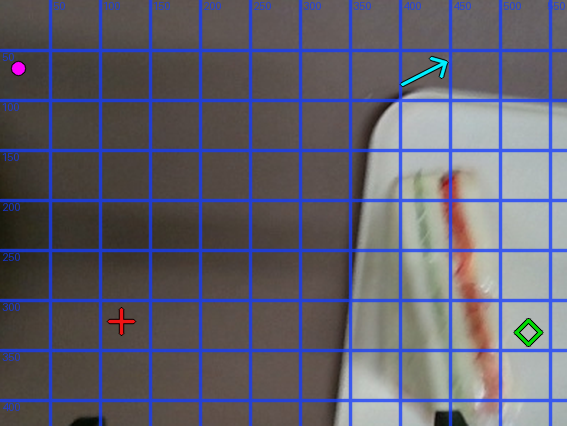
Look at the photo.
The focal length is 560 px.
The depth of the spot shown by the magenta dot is 0.32 meters.
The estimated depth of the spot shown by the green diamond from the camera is 0.37 meters.
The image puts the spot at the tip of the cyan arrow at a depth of 0.32 meters.
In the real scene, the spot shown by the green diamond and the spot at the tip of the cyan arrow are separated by 0.19 meters, point to point.
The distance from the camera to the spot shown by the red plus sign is 0.37 meters.
